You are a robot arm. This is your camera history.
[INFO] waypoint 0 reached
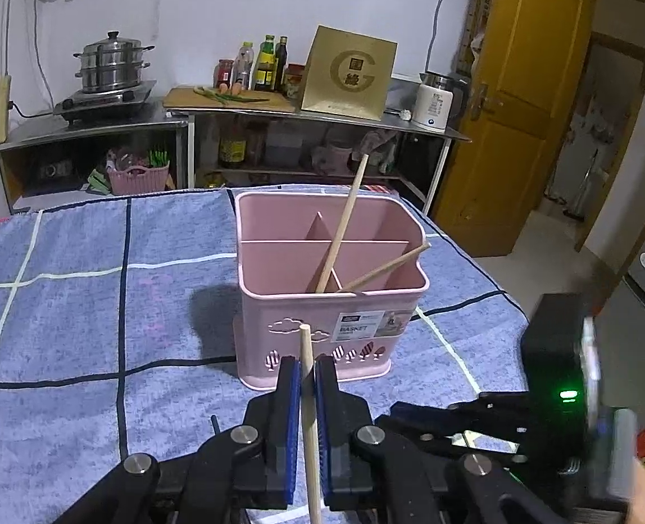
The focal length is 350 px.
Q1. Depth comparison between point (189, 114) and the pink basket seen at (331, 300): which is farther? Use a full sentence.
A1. Of point (189, 114) and the pink basket seen at (331, 300), the more remote from the camera is point (189, 114).

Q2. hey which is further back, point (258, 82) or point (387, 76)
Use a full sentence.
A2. Of point (258, 82) and point (387, 76), the one farther from the camera is point (258, 82).

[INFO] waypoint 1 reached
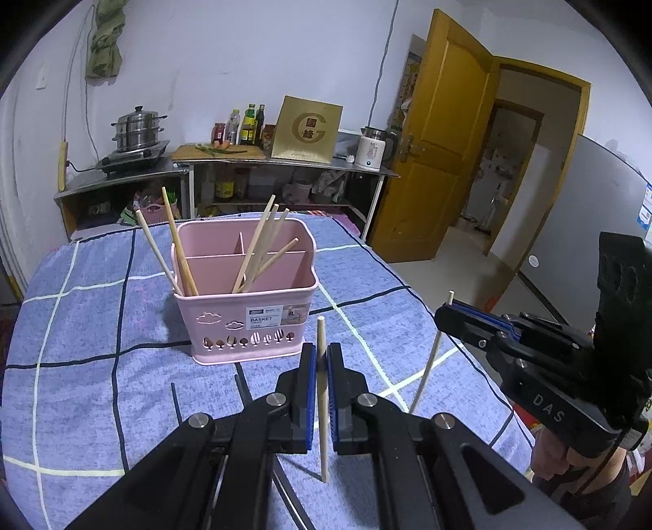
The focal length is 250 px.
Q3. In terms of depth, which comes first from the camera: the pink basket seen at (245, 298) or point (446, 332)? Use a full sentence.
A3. Depth-wise, of the pink basket seen at (245, 298) and point (446, 332), the nearer is point (446, 332).

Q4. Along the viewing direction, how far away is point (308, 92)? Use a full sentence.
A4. Point (308, 92) appears at a camera distance of 47.5 inches.

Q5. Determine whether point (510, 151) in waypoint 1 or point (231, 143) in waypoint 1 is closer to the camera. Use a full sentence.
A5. Looking at point (510, 151) in waypoint 1 and point (231, 143) in waypoint 1, what sits nearer the lens is point (231, 143) in waypoint 1.

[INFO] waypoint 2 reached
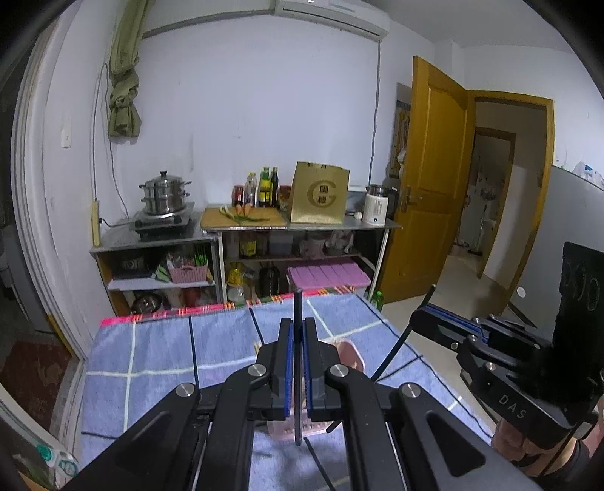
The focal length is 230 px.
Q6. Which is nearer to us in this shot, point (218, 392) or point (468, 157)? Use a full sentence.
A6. Looking at point (218, 392) and point (468, 157), the camera sits closer to point (218, 392).

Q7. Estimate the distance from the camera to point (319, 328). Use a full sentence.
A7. Point (319, 328) is at a depth of 22.5 inches.

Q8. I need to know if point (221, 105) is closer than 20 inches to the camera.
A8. No.

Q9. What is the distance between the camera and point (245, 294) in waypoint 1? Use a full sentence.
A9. As far as I can tell, point (245, 294) in waypoint 1 is 8.8 inches from the camera.

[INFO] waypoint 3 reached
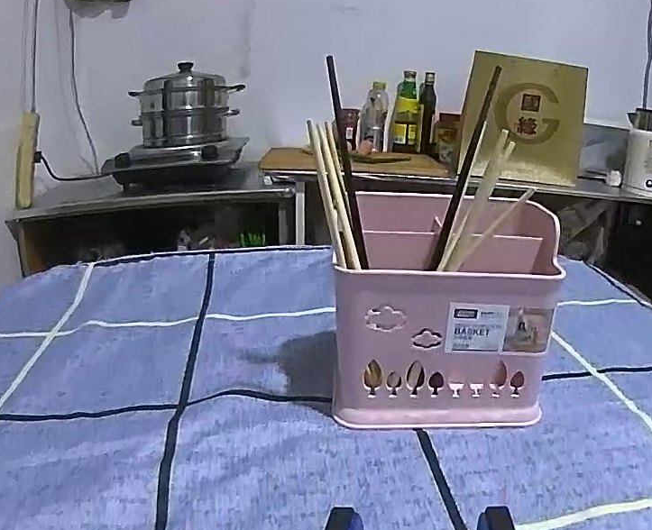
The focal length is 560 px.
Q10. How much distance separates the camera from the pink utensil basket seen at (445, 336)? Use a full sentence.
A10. Looking through the camera, the pink utensil basket seen at (445, 336) is about 13.4 inches away.

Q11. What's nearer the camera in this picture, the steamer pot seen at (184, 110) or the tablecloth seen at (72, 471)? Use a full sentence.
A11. Between the steamer pot seen at (184, 110) and the tablecloth seen at (72, 471), the one closer to the camera is the tablecloth.

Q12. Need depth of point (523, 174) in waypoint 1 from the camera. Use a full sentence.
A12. The photo places point (523, 174) in waypoint 1 at a depth of 76.0 inches.

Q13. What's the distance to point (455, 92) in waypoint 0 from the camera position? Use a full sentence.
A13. Point (455, 92) in waypoint 0 appears at a camera distance of 47.0 inches.

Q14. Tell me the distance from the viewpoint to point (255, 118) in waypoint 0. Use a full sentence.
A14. The distance from the camera to point (255, 118) in waypoint 0 is 54.0 inches.

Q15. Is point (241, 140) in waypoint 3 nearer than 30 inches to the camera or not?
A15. No.

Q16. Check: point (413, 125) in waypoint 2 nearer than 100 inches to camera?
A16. Yes.

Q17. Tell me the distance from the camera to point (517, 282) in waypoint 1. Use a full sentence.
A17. The distance between the lens and point (517, 282) in waypoint 1 is 36.4 inches.

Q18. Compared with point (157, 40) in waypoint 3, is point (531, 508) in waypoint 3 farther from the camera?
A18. No.

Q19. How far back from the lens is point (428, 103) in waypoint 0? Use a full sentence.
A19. The camera is separated from point (428, 103) in waypoint 0 by 47.5 inches.

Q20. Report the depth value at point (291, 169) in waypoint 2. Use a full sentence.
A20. From the lens, point (291, 169) in waypoint 2 is about 58.6 inches away.

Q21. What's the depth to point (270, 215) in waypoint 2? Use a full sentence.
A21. The depth of point (270, 215) in waypoint 2 is 50.8 inches.

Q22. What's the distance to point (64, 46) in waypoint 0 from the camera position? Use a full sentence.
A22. The distance from the camera to point (64, 46) in waypoint 0 is 37.4 inches.

